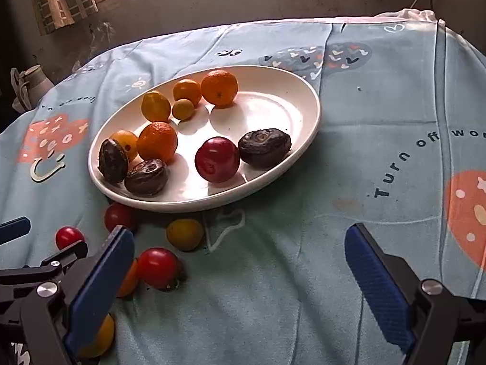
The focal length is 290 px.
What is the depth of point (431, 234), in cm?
17.1
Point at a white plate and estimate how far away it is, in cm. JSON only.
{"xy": [273, 99], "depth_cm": 35.4}
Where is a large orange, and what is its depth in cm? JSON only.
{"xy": [156, 141], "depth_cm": 28.0}
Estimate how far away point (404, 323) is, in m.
0.060
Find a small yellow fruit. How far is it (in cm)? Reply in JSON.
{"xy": [183, 232], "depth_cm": 21.1}
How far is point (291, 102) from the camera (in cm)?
33.3
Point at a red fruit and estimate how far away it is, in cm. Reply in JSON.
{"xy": [217, 159], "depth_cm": 23.9}
